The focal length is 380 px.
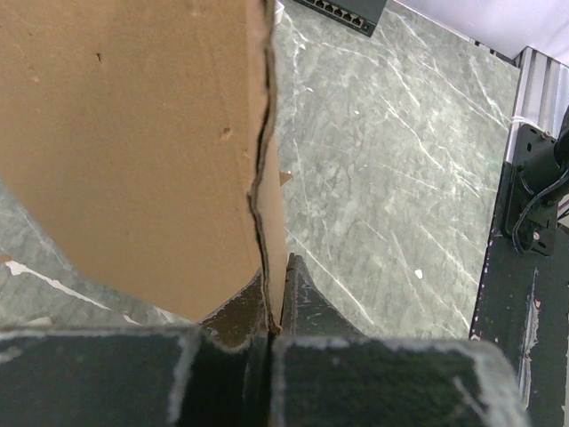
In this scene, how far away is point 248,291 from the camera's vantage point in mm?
102

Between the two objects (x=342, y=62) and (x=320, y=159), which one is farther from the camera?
(x=342, y=62)

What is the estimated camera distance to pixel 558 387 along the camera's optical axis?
388 millimetres

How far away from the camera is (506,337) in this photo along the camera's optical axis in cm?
40.3

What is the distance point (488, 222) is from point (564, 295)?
12.2cm

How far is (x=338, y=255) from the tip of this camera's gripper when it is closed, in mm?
262

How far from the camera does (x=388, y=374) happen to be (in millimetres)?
31

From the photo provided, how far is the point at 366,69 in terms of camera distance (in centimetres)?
53.1

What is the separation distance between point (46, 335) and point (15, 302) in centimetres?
36.1

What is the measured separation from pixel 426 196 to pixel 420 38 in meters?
0.283

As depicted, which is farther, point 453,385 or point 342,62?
point 342,62

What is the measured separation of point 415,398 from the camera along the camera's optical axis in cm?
3.0

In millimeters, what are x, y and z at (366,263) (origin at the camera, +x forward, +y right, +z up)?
(407, 89, -54)

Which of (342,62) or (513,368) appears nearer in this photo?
(513,368)

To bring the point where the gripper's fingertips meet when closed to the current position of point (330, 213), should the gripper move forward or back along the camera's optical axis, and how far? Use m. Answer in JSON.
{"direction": "forward", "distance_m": 0.275}

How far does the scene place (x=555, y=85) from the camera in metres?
0.609

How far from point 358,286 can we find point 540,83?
496 millimetres

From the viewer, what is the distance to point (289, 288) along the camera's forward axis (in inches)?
4.09

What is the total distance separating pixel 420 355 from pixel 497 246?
48.6cm

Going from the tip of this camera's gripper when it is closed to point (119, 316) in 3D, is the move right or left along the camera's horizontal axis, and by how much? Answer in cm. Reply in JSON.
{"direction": "left", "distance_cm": 14.4}

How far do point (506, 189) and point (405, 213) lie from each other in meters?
0.162

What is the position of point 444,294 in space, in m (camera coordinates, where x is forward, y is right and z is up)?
(0.411, 0.176, -0.089)

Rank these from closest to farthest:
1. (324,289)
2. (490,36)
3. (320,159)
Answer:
(324,289) → (320,159) → (490,36)

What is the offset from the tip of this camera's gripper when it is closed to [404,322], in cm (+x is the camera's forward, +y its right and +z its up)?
(23.9, 12.3, -9.4)

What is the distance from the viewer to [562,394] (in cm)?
38.5

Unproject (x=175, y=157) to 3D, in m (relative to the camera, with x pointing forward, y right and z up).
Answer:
(0.133, -0.037, 0.019)

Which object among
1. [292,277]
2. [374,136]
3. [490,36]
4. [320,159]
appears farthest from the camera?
[490,36]
